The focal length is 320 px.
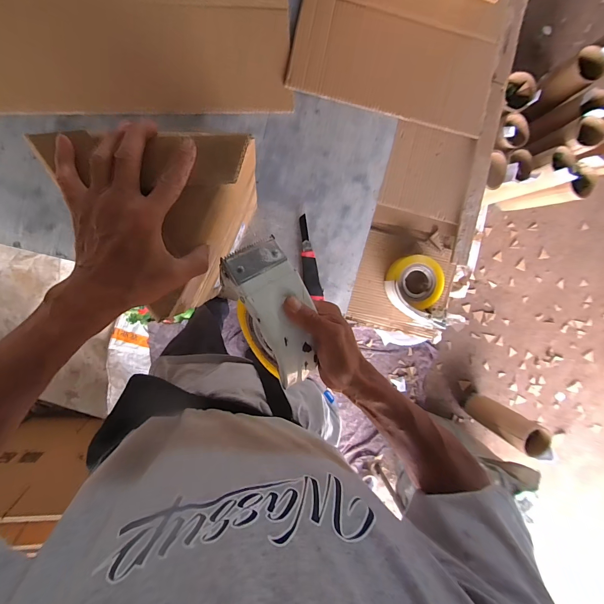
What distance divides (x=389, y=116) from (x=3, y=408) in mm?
806

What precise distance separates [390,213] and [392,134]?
0.574 ft

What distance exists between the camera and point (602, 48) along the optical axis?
1302 mm

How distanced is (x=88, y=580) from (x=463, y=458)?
1.174 ft

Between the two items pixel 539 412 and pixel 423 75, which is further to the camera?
pixel 539 412

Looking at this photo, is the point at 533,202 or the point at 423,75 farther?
the point at 533,202

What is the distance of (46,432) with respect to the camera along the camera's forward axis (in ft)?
4.392

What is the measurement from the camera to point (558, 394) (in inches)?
71.22

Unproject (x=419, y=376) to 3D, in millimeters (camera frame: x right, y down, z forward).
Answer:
(592, 373, 1625)

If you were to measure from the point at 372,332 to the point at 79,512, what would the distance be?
137.7 centimetres

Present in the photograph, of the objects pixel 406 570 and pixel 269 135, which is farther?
pixel 269 135

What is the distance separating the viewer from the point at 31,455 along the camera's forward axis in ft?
3.802

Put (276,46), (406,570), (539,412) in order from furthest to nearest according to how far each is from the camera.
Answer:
(539,412) → (276,46) → (406,570)

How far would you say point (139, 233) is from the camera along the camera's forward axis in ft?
0.952

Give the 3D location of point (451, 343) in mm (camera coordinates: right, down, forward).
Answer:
(742, 205, 1604)

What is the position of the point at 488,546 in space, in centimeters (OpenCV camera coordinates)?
(16.3, 21.4, 28.2)

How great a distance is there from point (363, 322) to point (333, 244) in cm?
19.7

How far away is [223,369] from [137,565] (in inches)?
14.70

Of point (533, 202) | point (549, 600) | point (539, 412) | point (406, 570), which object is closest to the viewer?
point (406, 570)

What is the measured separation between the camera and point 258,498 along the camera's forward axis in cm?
25.4

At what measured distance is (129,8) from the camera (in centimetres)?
69.4

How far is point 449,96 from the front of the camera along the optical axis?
2.405 feet

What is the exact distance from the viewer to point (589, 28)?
1.646 meters
